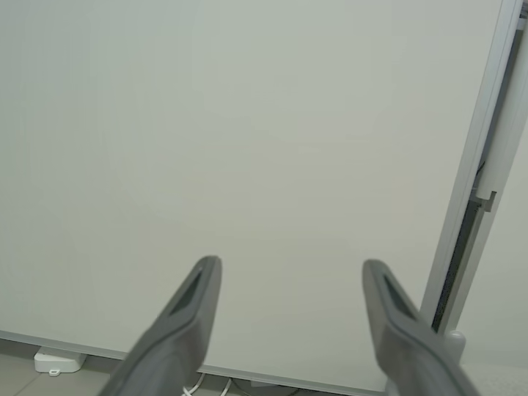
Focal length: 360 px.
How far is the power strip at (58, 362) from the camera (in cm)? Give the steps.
Actual size: about 10.0 cm
Endpoints: (33, 358), (81, 367)
Size in the image = sqrt((81 - 33)^2 + (367 - 358)^2) = 49 px
Distance from the camera = focal length * actual size / size in the image = 360 * 10.0 / 49 = 73.5 cm
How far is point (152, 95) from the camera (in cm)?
55.9
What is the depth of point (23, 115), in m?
0.586
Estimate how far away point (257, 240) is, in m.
0.627
